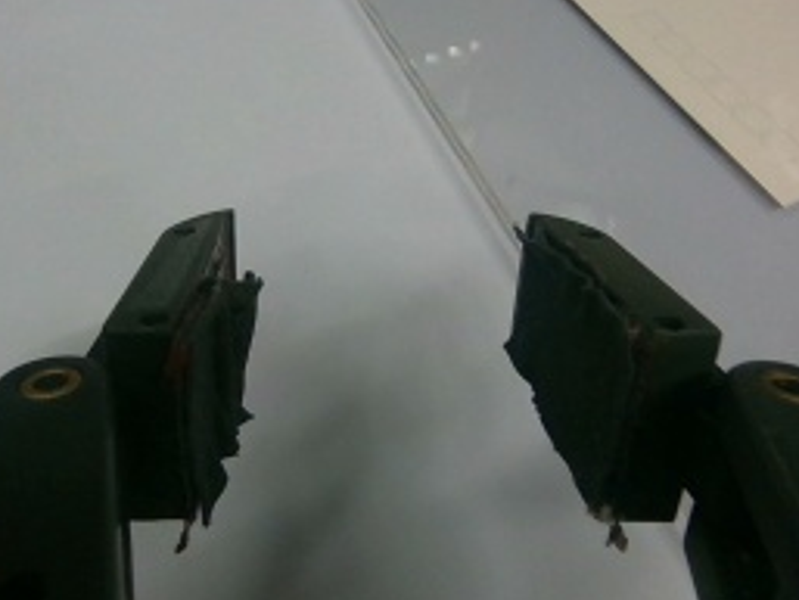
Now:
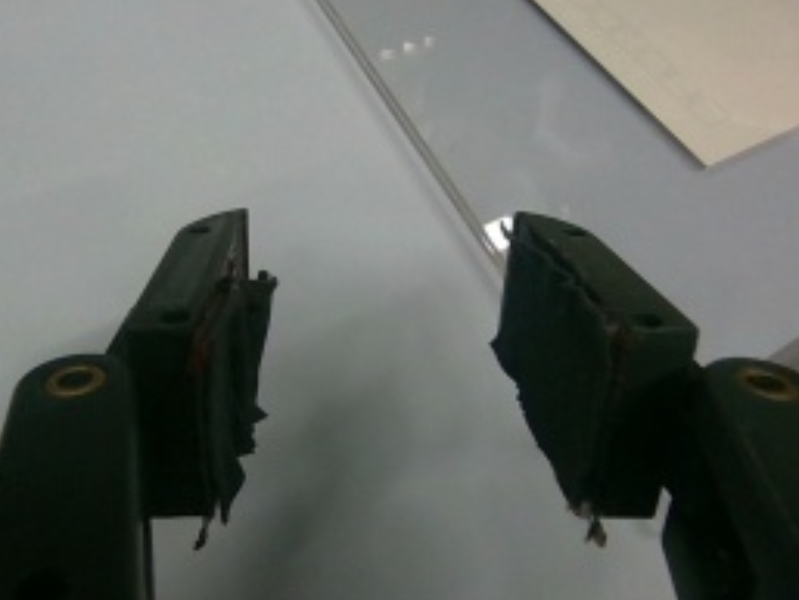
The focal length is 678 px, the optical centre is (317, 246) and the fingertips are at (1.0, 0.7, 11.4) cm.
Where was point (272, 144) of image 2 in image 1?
[299, 145]
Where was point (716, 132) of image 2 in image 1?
[793, 168]
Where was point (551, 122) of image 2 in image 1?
[607, 143]
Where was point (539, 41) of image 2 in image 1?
[595, 56]
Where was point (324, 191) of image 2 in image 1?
[353, 194]
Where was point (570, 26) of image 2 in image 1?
[630, 44]
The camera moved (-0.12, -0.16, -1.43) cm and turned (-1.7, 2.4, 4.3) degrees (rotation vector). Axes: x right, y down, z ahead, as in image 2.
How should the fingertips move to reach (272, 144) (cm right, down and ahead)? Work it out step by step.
In image 1: (299, 145)
Lens distortion: small
Corrected for the turn = (299, 145) rotated by (1.7, -2.4, -4.3) degrees = (262, 127)
Shift in y = 127 - 144 = -17 px
Pixels from centre = 127 - 246 = -119 px
Depth = (focal length × move down - pixels from centre × move ahead) / shift = (678 × (-0.16) - (-119) × (-1.43)) / (-17) = (-108.48 - 170.17) / (-17) = -278.65 / (-17) = 16.4 cm
Right of the camera = (x - centre x) × depth / focal length = (272 - 317) × 16.4 / 678 = -1.1 cm
Down from the camera = (y - centre y) × depth / focal length = (144 - 246) × 16.4 / 678 = -2.5 cm
From the fingertips = (right, down, depth) - fingertips = (-1.1, -2.5, 16.4) - (1.0, 0.7, 11.4) = (-2.1, -3.2, 5.0) cm
Between the fingers? no
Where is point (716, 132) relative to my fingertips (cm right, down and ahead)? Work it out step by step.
In image 1: (793, 168)
Lens distortion: small
Corrected for the turn = (793, 168) rotated by (1.7, -2.4, -4.3) degrees = (746, 116)
Shift in x = 746 - 716 = 30 px
Pixels from centre = 746 - 317 = 429 px
Depth = (focal length × move right - pixels from centre × move ahead) / shift = (678 × (-0.12) - 429 × (-1.43)) / 30 = (-81.36 - (-613.47)) / 30 = 532.11 / 30 = 17.7 cm
Right of the camera = (x - centre x) × depth / focal length = (716 - 317) × 17.7 / 678 = 10.4 cm
Down from the camera = (y - centre y) × depth / focal length = (132 - 246) × 17.7 / 678 = -3.0 cm
From the fingertips = (right, down, depth) - fingertips = (10.4, -3.0, 17.7) - (1.0, 0.7, 11.4) = (9.4, -3.7, 6.3) cm
Between the fingers? no
